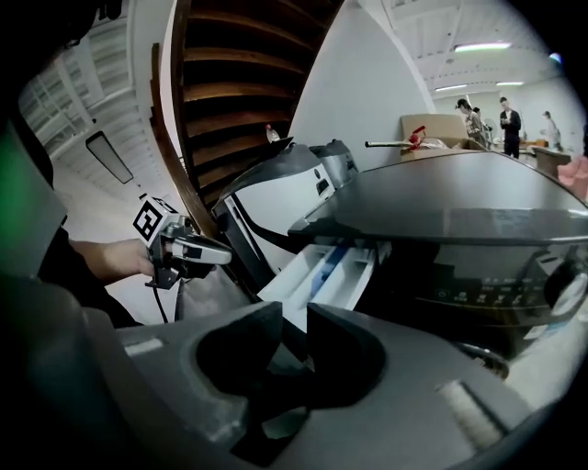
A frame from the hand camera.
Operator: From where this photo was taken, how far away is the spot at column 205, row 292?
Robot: I'd say 2140mm.
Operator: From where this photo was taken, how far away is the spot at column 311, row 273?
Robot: I'd say 236mm.
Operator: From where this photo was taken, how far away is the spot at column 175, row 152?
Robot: I'd say 1058mm.
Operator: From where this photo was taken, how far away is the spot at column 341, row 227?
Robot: I'd say 230mm.
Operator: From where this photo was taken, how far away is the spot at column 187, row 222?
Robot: I'd say 242mm.
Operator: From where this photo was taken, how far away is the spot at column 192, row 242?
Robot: I'd say 208mm.
